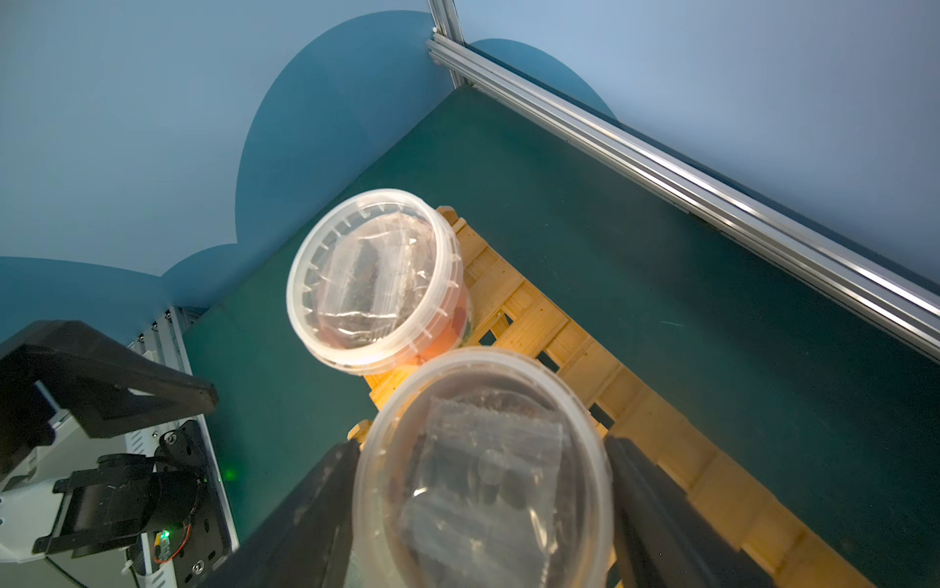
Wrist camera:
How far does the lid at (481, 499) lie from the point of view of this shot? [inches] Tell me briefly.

Roughly 3.4 inches.

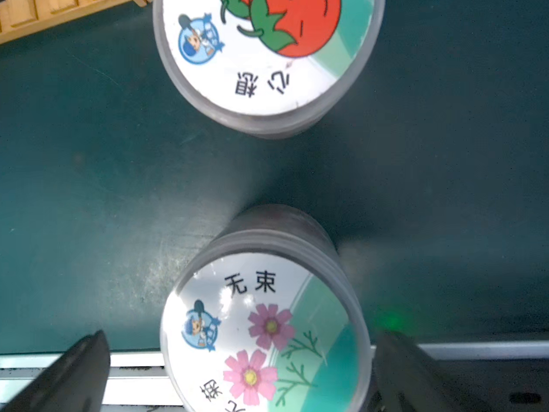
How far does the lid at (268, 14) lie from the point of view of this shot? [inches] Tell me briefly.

Roughly 4.2 inches.

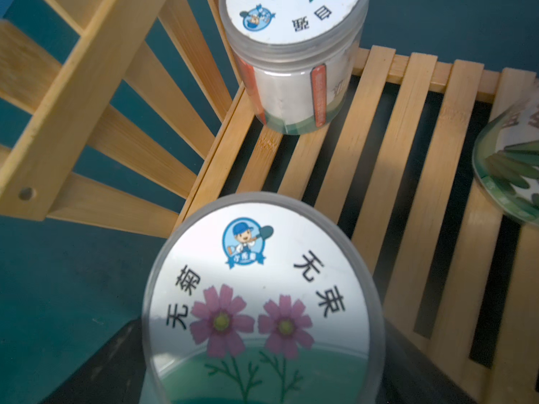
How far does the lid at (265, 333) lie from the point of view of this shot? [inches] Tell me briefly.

Roughly 3.1 inches.

